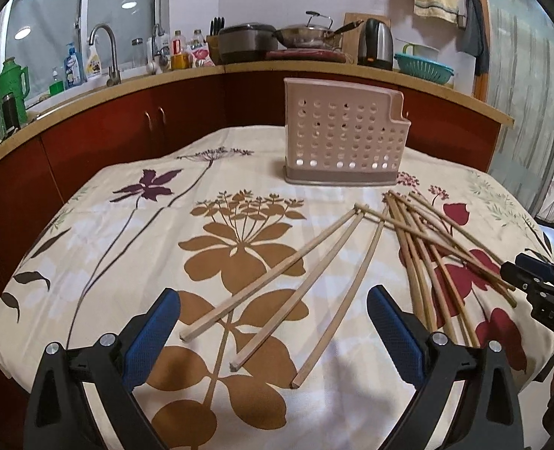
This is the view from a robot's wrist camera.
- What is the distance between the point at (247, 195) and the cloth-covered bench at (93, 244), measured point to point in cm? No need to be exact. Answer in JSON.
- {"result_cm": 22}
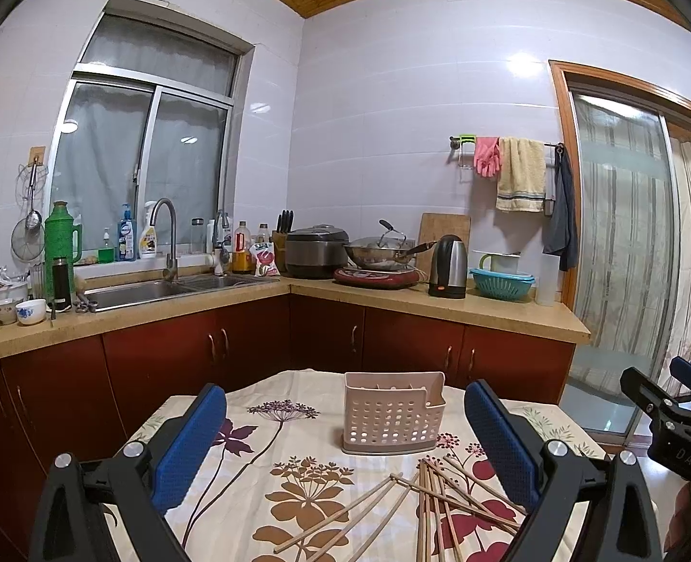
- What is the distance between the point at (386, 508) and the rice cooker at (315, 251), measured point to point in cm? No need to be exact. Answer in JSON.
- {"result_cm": 112}
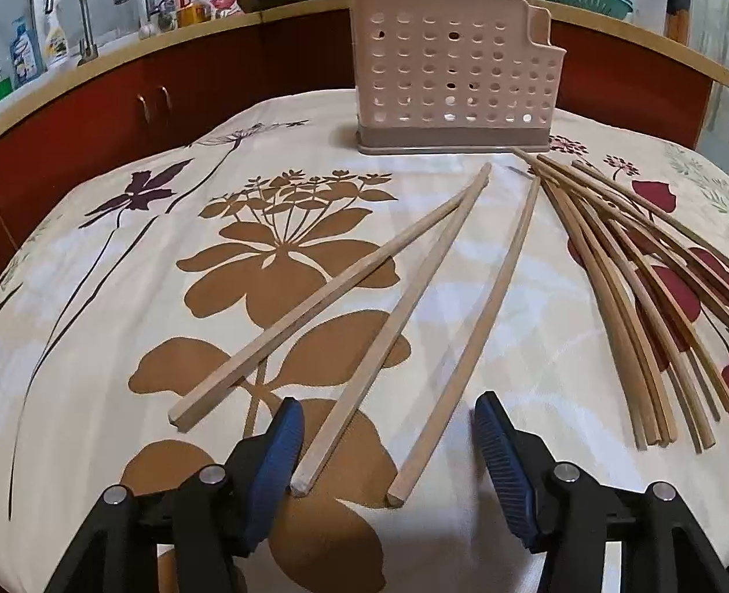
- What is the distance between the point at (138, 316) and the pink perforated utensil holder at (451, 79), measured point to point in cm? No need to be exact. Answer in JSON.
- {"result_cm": 28}
